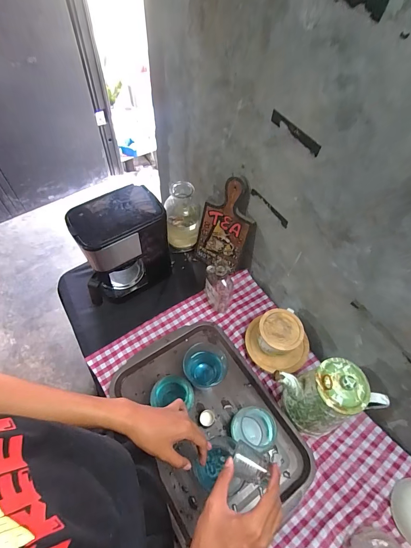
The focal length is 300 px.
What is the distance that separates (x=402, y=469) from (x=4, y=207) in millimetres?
2153

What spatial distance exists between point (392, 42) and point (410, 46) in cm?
2.2

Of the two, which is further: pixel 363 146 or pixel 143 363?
pixel 143 363

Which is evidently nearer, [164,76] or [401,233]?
[401,233]

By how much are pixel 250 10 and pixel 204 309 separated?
24.85 inches

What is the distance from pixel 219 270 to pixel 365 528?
566 mm

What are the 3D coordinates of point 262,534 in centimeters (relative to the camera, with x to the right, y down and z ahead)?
(6.7, 30.9, 35.0)

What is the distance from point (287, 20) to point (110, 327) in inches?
27.98

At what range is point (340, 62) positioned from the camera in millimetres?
403

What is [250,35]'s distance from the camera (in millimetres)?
519

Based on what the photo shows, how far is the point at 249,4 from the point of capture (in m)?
0.487

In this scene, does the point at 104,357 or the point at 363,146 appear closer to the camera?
the point at 363,146

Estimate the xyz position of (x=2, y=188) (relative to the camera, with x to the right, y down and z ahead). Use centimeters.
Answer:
(-116.9, -49.0, 170.5)

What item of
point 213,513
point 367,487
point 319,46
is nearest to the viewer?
point 213,513

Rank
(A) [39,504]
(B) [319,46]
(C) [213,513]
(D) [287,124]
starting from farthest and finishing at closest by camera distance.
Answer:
(D) [287,124], (B) [319,46], (C) [213,513], (A) [39,504]

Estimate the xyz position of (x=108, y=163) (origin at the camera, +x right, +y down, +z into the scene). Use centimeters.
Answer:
(-70.5, -80.9, 215.8)

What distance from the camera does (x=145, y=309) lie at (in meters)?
0.804

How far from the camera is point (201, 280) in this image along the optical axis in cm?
86.2

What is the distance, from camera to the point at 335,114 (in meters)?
0.442

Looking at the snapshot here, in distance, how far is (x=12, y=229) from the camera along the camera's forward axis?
1843mm

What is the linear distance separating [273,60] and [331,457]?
77.3 centimetres

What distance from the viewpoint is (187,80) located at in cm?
74.5

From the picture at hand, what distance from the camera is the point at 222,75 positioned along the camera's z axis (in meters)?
0.625
